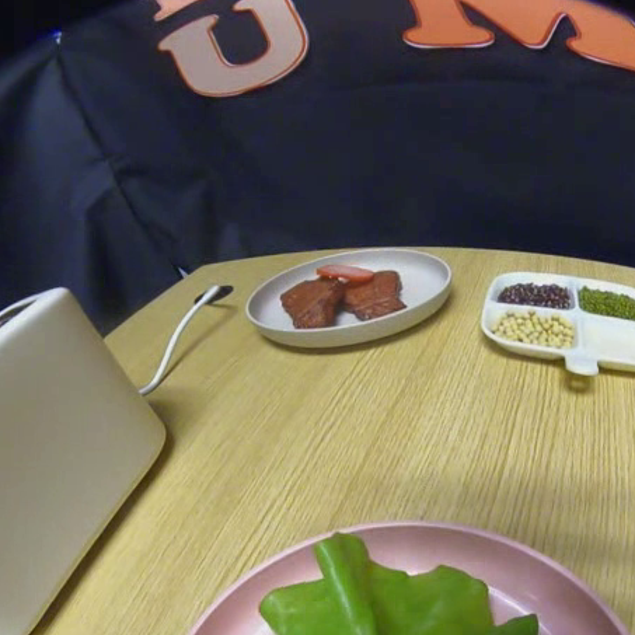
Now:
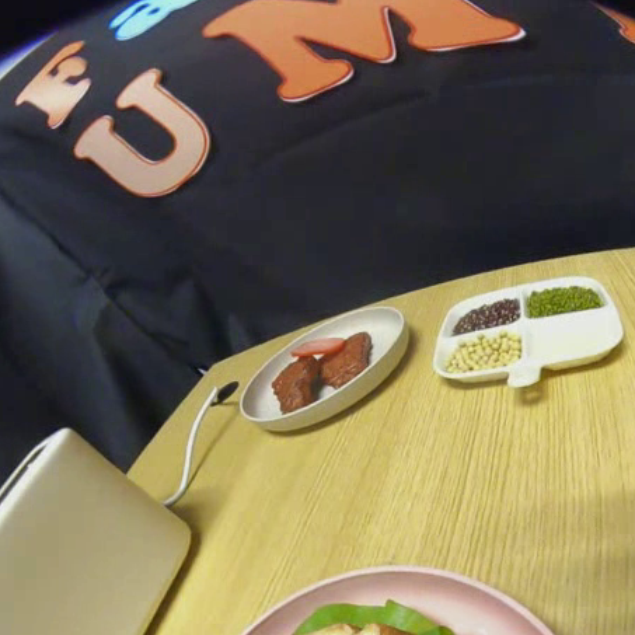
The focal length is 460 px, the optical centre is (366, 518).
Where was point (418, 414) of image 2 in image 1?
[455, 367]
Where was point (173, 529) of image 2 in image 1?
[147, 424]
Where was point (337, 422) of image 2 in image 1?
[357, 352]
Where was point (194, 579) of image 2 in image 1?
[163, 487]
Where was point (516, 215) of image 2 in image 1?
[577, 211]
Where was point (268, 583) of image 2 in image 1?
[262, 512]
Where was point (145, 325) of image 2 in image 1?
[141, 215]
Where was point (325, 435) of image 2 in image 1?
[343, 361]
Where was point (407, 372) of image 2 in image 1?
[441, 322]
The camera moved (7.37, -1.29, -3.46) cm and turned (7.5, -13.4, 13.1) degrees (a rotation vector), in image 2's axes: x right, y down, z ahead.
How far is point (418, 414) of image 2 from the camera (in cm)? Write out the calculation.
Match in image 1: (455, 367)
Lens distortion: too large to triangulate
Estimated depth ≈ 35.5 cm
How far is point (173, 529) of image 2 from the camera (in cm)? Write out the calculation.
Match in image 1: (147, 424)
Lens distortion: too large to triangulate
Estimated depth ≈ 36.3 cm
